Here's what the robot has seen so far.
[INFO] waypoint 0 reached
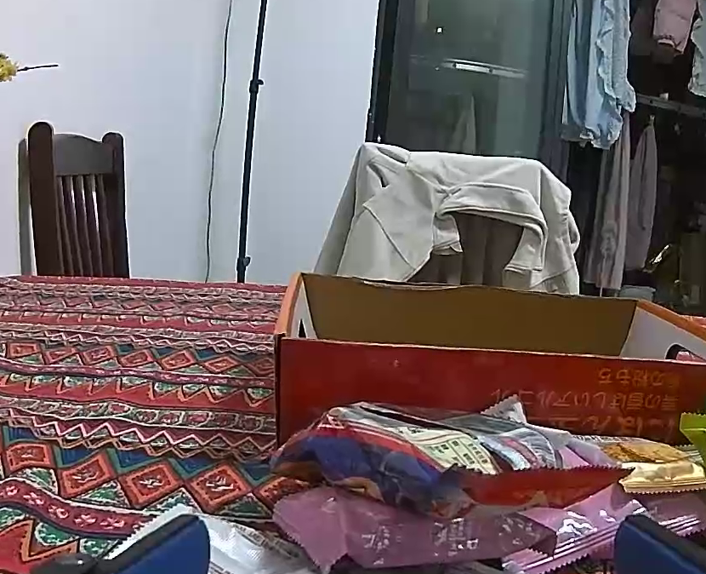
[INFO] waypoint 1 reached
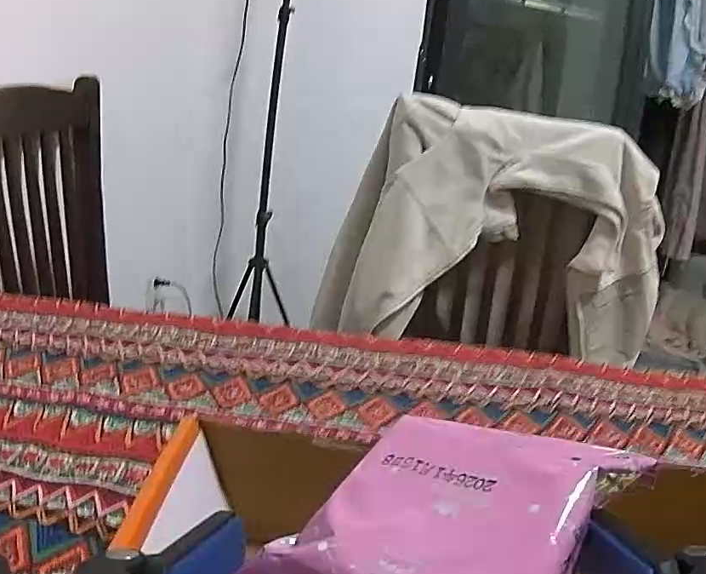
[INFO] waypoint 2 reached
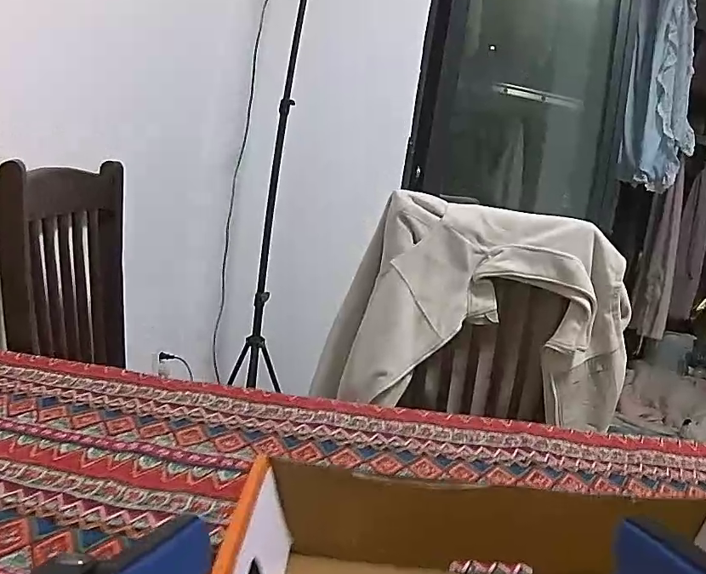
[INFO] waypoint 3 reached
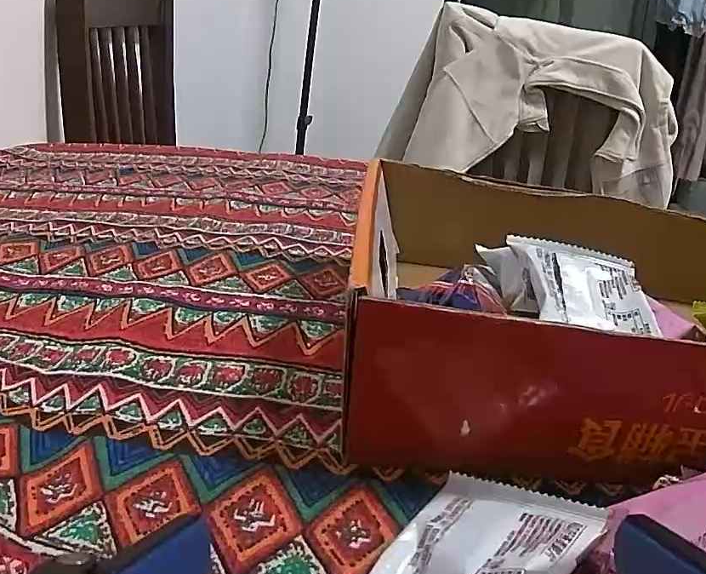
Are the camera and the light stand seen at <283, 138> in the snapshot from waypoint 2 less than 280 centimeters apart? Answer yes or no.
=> yes
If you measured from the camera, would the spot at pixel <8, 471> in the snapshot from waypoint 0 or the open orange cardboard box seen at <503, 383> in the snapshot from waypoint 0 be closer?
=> the spot at pixel <8, 471> in the snapshot from waypoint 0
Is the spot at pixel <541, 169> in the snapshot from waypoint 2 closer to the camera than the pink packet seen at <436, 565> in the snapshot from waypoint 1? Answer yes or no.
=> no
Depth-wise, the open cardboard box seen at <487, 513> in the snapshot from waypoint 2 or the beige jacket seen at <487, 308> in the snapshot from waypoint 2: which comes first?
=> the open cardboard box
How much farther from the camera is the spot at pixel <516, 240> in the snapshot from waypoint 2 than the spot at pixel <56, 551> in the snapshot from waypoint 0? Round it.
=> 97 centimeters
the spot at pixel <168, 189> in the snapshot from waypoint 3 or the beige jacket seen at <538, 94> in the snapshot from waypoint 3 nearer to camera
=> the spot at pixel <168, 189> in the snapshot from waypoint 3
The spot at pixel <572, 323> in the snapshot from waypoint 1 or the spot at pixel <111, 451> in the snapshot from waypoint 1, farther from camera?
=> the spot at pixel <572, 323> in the snapshot from waypoint 1
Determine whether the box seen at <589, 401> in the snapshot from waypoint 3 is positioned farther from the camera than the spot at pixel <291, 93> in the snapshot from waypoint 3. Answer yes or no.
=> no
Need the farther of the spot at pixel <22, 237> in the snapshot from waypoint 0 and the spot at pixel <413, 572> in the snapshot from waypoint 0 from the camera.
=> the spot at pixel <22, 237> in the snapshot from waypoint 0
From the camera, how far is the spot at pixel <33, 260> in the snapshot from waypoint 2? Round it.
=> roughly 85 centimeters
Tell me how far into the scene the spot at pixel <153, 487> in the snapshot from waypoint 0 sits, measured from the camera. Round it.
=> roughly 30 centimeters
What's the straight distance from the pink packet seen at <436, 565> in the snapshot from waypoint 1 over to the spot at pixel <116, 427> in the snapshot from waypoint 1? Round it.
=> roughly 33 centimeters
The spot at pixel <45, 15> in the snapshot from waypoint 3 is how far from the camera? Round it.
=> roughly 74 centimeters
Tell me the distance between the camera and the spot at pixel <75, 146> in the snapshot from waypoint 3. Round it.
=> roughly 70 centimeters
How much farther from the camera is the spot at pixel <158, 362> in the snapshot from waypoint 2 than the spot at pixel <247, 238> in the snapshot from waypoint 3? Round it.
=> 105 centimeters
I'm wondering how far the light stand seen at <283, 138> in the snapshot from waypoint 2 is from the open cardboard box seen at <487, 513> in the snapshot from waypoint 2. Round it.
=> roughly 156 centimeters
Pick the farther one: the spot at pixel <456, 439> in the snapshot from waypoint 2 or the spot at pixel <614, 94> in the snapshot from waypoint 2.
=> the spot at pixel <614, 94> in the snapshot from waypoint 2
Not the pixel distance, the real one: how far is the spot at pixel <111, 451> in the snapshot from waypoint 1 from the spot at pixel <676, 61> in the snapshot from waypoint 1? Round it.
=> roughly 248 centimeters
